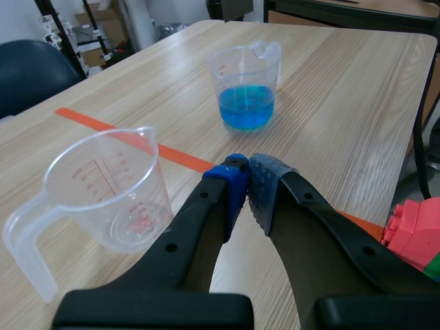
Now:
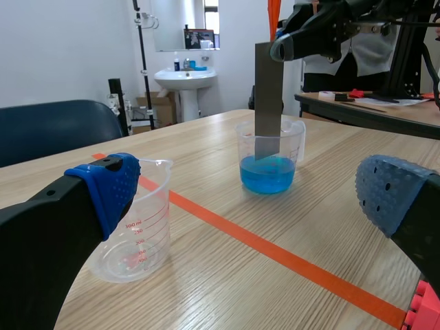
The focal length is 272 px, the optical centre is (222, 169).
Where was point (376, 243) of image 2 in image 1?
[357, 164]
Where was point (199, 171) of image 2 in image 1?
[175, 112]
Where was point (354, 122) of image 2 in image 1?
[325, 19]
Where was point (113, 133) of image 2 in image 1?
[67, 76]
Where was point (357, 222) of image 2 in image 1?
[339, 146]
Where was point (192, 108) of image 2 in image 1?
[143, 17]
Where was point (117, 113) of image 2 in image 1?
[59, 39]
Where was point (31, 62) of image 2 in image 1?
out of view
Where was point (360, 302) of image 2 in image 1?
hidden
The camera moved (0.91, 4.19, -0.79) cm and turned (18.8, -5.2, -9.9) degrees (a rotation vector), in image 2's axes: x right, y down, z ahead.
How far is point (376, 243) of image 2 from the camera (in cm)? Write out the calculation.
Match in image 1: (357, 164)
Lens distortion: small
Without the rotation = (357, 164) rotated by (-18.8, 5.2, 9.9) degrees = (390, 287)
Shift in y = 287 - 243 = 44 px
Pixels from centre = 287 - 169 = 118 px
Depth = (focal length * move down - pixels from centre * move ahead) / shift = (272 * 4.19 - 118 * (-0.79)) / 44 = (1139.68 - (-93.22)) / 44 = 1232.9 / 44 = 28.0 cm
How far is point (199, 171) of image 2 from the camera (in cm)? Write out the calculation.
Match in image 1: (175, 112)
Lens distortion: small
Without the rotation = (175, 112) rotated by (-18.8, 5.2, 9.9) degrees = (203, 197)
Shift in y = 197 - 171 = 26 px
Pixels from centre = 197 - 169 = 28 px
Depth = (focal length * move down - pixels from centre * move ahead) / shift = (272 * 4.19 - 28 * (-0.79)) / 26 = (1139.68 - (-22.12)) / 26 = 1161.8 / 26 = 44.7 cm
